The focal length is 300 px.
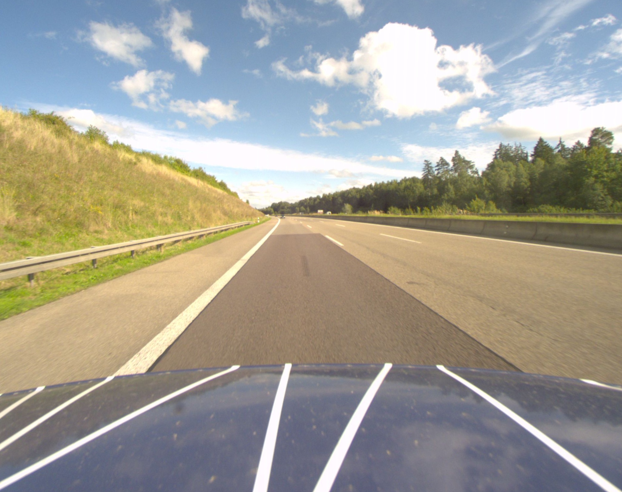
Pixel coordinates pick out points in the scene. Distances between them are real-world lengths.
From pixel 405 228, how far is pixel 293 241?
12299 mm

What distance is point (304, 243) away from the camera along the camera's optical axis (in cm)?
1546

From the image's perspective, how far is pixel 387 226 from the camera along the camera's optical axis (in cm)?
2845

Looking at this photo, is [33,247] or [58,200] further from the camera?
[58,200]

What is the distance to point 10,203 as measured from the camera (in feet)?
28.8

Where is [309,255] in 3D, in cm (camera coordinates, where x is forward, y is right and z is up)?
(1151, -13, -34)

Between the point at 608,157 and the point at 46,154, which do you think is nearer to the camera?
the point at 46,154

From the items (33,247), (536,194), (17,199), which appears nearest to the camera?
(33,247)

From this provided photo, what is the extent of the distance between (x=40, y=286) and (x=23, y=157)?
41.1 feet

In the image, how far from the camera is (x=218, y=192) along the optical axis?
6753 cm

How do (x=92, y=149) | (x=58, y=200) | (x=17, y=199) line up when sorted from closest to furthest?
(x=17, y=199), (x=58, y=200), (x=92, y=149)

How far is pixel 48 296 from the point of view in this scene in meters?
6.16

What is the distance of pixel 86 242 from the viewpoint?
36.4 feet

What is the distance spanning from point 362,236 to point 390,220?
14.6 meters

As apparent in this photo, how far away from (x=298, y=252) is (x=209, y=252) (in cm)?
411

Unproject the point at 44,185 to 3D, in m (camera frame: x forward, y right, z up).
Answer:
(13.06, -12.93, 2.87)

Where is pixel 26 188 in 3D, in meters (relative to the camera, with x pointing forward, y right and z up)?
(11.54, -12.22, 2.42)

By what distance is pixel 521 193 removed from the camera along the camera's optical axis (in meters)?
79.5

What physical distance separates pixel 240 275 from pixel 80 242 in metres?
7.55

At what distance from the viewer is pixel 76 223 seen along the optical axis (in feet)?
38.2

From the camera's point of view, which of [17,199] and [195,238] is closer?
[17,199]

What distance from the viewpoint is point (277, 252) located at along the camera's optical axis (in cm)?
1274

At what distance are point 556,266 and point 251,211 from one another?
63323 millimetres
